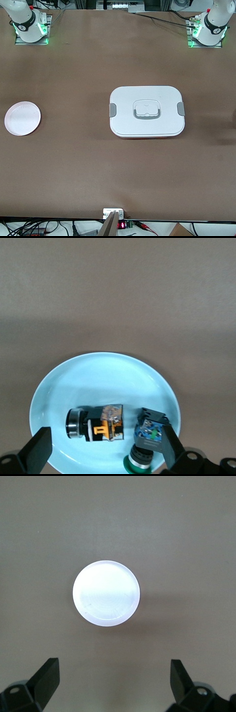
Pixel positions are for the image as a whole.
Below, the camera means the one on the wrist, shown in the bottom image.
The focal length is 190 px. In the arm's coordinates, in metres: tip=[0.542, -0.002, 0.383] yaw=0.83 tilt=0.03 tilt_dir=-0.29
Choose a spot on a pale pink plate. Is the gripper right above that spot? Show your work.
Pale pink plate: at (106, 592)
Where the gripper would land: (122, 597)
Gap right in the image ≈ -0.043 m
Gap up in the image ≈ 0.013 m
Image right, in the arm's axes = (cos(yaw), sin(yaw)) = (cos(0.83), sin(0.83)) = (0.675, 0.738)
Image up, in the arm's axes = (-sin(yaw), cos(yaw)) = (-0.738, 0.675)
Move = gap right × image right + gap up × image up = -0.043 × (0.675, 0.738) + 0.013 × (-0.738, 0.675) = (-0.039, -0.023) m
New position = tip + move = (0.542, -0.002) + (-0.039, -0.023) = (0.503, -0.025) m
Distance to move = √((-0.039)² + (-0.023)²) = 0.045 m
Lined up (within 0.02 m)? 0.045 ≥ 0.02, so no
